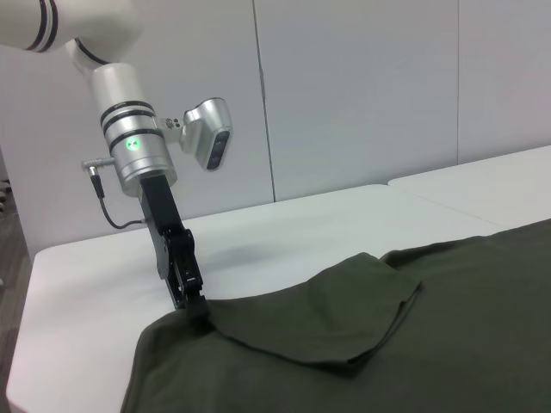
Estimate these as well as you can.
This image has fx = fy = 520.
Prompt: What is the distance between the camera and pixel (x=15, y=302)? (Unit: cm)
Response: 218.2

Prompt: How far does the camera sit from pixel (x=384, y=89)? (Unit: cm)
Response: 94.3

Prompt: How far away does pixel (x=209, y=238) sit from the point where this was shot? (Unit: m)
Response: 0.780

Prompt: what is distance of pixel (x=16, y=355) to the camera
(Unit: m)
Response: 0.509

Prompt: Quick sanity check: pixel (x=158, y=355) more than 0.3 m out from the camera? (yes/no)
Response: yes

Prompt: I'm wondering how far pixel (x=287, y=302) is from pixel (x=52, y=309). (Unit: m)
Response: 0.274

